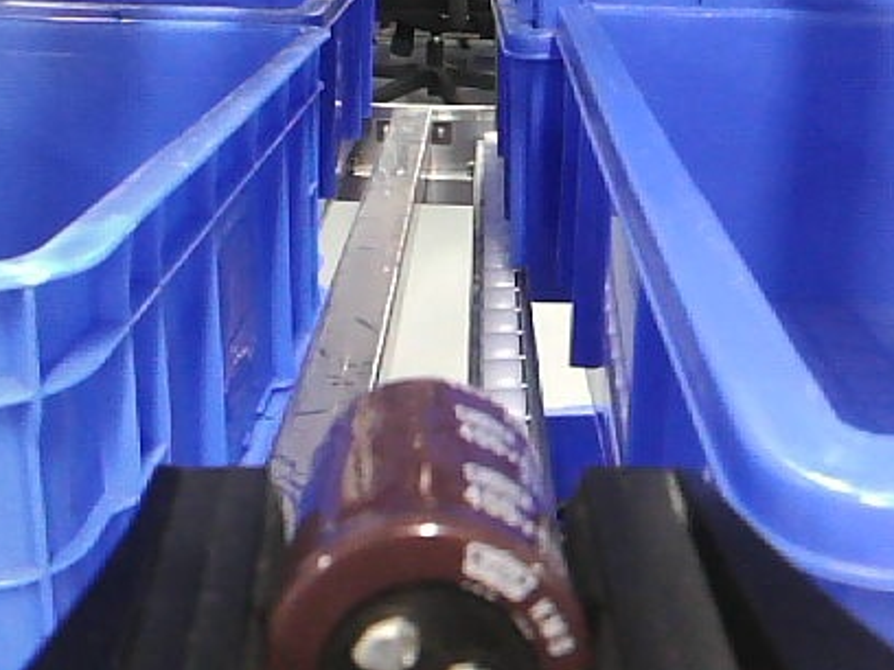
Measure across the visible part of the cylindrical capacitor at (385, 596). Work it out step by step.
Actual span ≈ 2.5 cm
Endpoints: (281, 596), (575, 596)
Span in the image = 575 − 281 = 294 px
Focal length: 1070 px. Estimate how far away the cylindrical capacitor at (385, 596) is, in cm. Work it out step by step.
Distance = focal length × actual span ÷ span in the image = 1070 × 2.5 ÷ 294 = 9.1 cm
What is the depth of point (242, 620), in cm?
8.8
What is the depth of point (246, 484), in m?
0.105
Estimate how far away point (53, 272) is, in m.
0.231
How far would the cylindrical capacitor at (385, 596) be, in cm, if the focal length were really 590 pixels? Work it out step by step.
Distance = focal length × actual span ÷ span in the image = 590 × 2.5 ÷ 294 = 5.0 cm
